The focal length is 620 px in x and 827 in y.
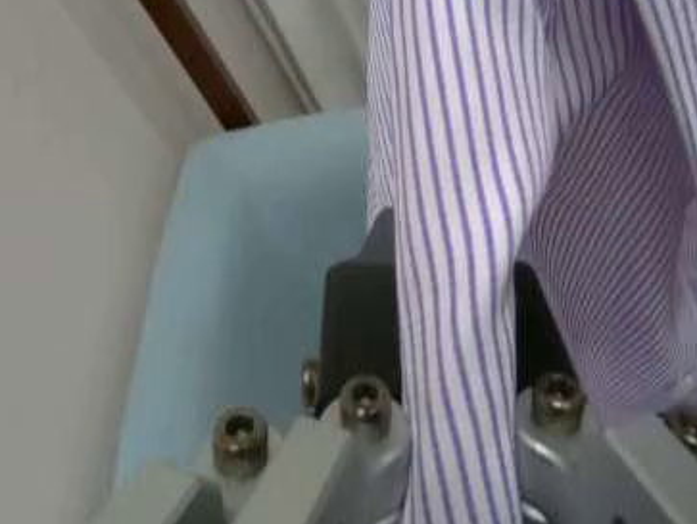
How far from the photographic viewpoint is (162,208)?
2.566 ft

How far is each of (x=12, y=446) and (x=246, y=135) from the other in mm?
414

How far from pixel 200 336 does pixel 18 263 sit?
0.185 meters

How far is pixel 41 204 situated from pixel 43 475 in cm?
19.2

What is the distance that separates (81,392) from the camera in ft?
1.903

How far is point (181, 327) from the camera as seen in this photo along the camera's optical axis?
0.666 meters

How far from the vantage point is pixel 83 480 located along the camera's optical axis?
1.815ft

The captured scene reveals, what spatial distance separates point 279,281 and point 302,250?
0.052m

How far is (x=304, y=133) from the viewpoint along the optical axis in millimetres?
797

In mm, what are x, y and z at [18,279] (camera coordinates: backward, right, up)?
(-543, -288, -11)

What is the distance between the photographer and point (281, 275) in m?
0.777

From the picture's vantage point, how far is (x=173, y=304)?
0.686 metres

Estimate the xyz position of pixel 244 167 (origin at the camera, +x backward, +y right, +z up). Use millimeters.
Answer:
(-784, -130, 88)

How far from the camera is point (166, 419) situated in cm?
60.6

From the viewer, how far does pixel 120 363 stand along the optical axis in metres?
0.638

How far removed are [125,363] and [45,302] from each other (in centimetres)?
10.7

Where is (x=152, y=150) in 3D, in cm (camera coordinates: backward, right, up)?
(-79.3, -24.9, 10.6)
